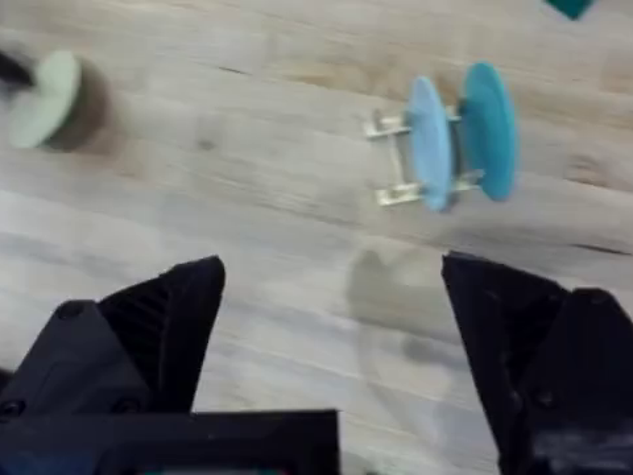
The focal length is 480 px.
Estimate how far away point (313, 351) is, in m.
0.491
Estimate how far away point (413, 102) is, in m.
0.434
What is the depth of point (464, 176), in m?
0.458
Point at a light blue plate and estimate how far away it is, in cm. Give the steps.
Position in the image: (427, 116)
Edges: (425, 76), (438, 210)
Size in the image = sqrt((438 - 425)^2 + (210 - 76)^2) = 135 px
Physical size ≈ 10.9 cm
Depth = focal length * physical size / size in the image = 480 * 10.9 / 135 = 38.8 cm
